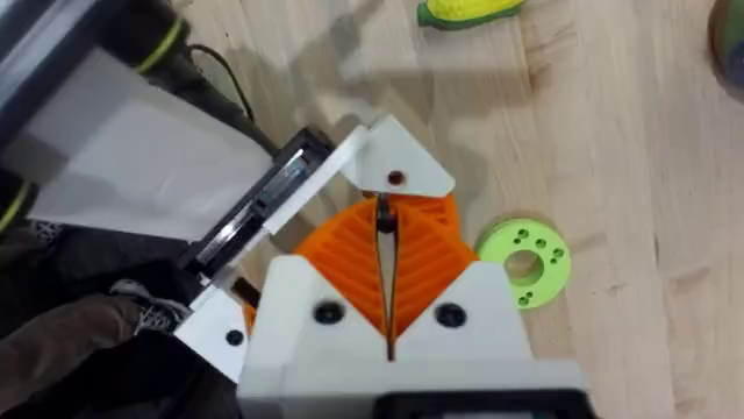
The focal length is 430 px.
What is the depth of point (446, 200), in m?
0.24
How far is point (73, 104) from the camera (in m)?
0.11
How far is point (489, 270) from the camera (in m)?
0.16
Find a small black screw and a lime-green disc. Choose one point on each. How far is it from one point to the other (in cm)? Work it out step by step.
Small black screw: at (234, 336), depth ≈ 24.5 cm
Lime-green disc: at (513, 236), depth ≈ 39.3 cm
Offset across the image ≈ 21.3 cm
Depth offset = 39.3 − 24.5 = 14.8 cm
Straight-line distance = √(offset across the image² + depth offset²) = √(21.3² + 14.8²) = 25.9 cm
